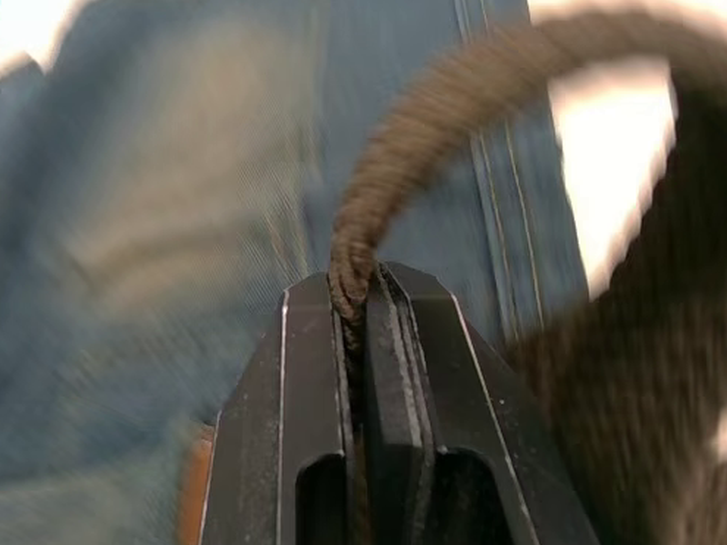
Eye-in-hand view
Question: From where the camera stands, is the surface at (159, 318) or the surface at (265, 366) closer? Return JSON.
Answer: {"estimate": "surface at (265, 366)"}

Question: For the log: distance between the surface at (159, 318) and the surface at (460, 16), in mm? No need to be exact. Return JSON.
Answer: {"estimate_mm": 169}

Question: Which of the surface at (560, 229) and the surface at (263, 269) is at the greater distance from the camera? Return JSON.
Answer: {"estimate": "surface at (263, 269)"}

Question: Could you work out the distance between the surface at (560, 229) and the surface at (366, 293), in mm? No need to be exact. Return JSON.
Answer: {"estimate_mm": 109}

